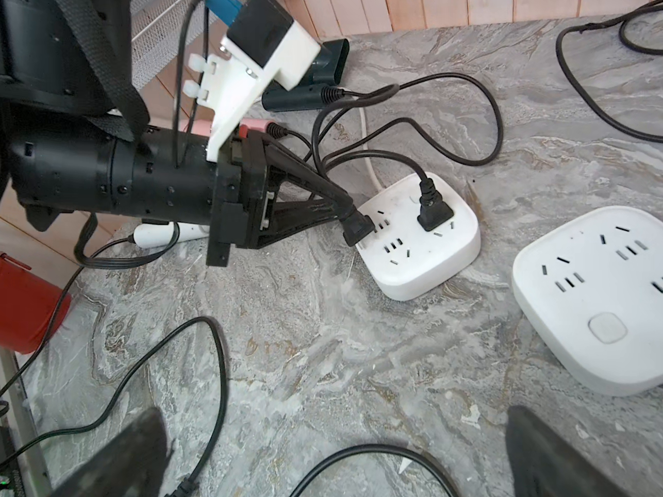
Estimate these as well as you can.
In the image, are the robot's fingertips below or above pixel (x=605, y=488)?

above

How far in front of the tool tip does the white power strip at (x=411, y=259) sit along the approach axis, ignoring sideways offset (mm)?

182

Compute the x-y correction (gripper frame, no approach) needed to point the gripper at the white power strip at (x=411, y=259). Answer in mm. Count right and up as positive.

(+58, -58)

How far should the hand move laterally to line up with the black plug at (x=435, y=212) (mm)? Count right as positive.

+77

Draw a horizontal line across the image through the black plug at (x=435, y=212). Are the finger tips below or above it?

below

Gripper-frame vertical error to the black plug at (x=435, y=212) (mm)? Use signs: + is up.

-26

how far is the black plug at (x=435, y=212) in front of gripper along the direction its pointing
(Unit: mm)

197

